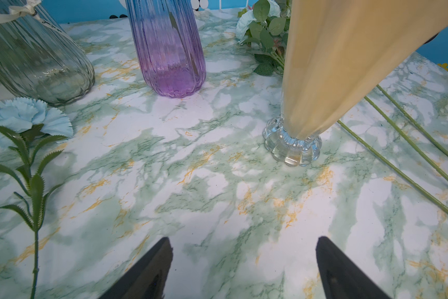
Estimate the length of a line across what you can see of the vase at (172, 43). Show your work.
Physical span ≈ 9.4 cm
Opposite edges: (136, 52), (199, 38)
Apparent span = √((199 − 136)² + (52 − 38)²) = 65 px
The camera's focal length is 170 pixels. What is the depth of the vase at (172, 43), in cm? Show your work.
Distance from the camera = focal length × physical span ÷ apparent span = 170 × 9.4 ÷ 65 = 24.6 cm
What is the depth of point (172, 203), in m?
0.214
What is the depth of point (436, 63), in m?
0.517
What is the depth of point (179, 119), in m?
0.284
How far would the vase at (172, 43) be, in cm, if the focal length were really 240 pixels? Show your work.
Distance from the camera = focal length × physical span ÷ apparent span = 240 × 9.4 ÷ 65 = 34.7 cm
